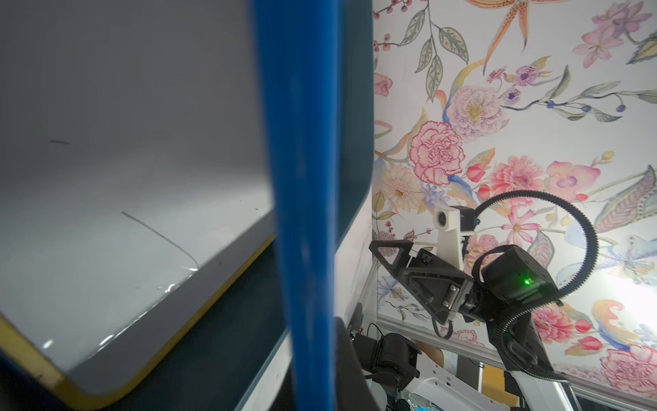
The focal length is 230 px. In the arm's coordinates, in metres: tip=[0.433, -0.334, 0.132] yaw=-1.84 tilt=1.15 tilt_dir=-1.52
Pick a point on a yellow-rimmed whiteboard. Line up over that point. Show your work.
Yellow-rimmed whiteboard: at (124, 249)
Going straight down, the gripper lands at: (169, 276)
Error right in the image ≈ -0.021 m
Error up in the image ≈ 0.023 m
Image right, in the arm's axes = (cos(yaw), sin(yaw)) = (cos(-1.84), sin(-1.84)) = (-0.266, -0.964)
Image up, in the arm's axes = (-sin(yaw), cos(yaw)) = (0.964, -0.266)
Move = error right × image right + error up × image up = -0.021 × (-0.266, -0.964) + 0.023 × (0.964, -0.266) = (0.028, 0.014) m
Target = tip + move = (0.433, -0.334) + (0.028, 0.014) = (0.461, -0.320) m
Distance to move = √(0.028² + 0.014²) = 0.031 m
Lined up already (within 0.02 m)? 0.031 ≥ 0.02, so no
